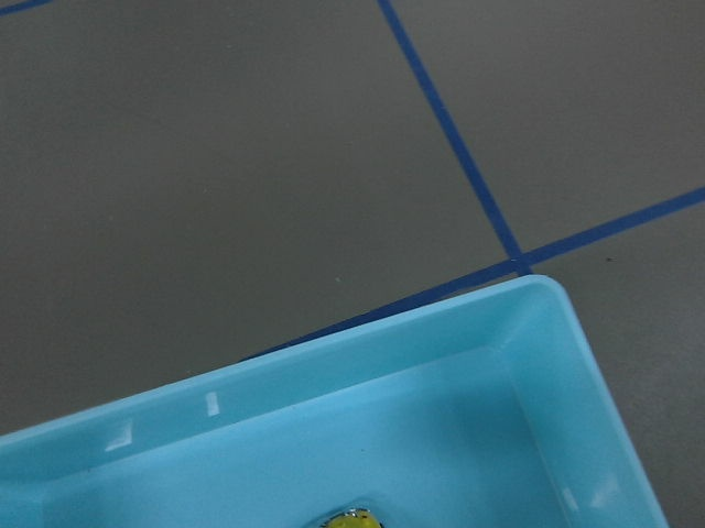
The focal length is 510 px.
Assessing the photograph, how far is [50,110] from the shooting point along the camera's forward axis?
428 mm

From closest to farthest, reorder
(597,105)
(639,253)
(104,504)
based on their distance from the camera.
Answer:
(104,504), (639,253), (597,105)

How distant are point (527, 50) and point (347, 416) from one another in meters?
0.330

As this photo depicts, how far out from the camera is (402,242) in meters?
0.366

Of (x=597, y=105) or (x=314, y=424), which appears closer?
(x=314, y=424)

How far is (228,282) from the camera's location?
36.1 cm

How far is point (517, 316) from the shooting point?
292 millimetres

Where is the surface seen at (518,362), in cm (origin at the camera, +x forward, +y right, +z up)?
(31.3, 10.2, -6.2)

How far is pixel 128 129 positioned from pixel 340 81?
0.179 m

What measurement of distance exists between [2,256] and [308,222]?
0.230 m

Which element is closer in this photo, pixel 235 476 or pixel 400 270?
pixel 235 476

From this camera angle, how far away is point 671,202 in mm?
373

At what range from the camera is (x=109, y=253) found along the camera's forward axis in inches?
14.72

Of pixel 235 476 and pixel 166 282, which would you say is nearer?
pixel 235 476

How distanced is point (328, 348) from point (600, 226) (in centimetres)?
23.7

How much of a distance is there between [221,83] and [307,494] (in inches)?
12.96

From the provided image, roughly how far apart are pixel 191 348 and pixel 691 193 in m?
0.378

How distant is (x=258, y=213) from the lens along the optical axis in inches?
14.96

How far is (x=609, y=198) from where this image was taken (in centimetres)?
37.6

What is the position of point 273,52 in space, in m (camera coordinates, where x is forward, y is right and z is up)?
(0.441, -0.068, 0.182)

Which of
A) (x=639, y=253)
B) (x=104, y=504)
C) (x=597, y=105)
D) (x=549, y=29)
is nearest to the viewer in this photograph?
(x=104, y=504)

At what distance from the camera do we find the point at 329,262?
0.363 m

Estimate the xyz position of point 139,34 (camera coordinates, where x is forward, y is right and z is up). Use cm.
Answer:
(45.6, -19.2, 20.5)
